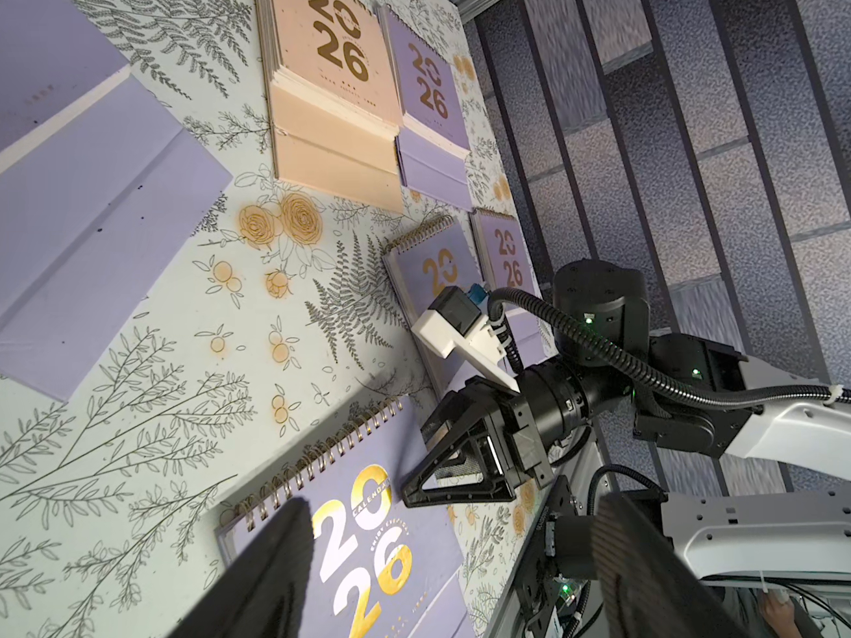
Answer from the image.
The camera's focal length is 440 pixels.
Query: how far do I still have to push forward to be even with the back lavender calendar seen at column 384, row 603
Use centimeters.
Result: 10.7 cm.
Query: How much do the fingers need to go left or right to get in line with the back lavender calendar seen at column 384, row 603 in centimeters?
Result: Left 4.5 cm.
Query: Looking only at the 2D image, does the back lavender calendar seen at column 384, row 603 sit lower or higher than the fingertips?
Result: Lower.
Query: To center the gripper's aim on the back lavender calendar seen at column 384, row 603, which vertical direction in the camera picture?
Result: Down.
